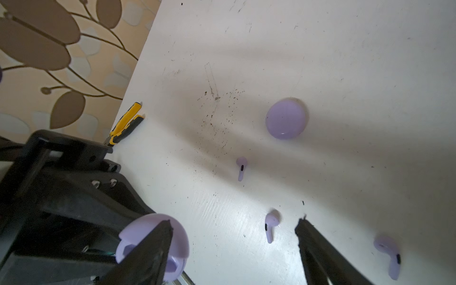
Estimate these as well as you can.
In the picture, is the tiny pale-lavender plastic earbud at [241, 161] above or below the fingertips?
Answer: Above.
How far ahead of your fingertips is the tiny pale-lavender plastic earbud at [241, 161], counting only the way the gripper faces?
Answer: About 13.0 centimetres.
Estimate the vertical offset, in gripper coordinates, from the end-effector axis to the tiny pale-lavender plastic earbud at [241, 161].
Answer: Down: 4.4 centimetres.
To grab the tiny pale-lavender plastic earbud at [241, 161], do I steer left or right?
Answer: Right.
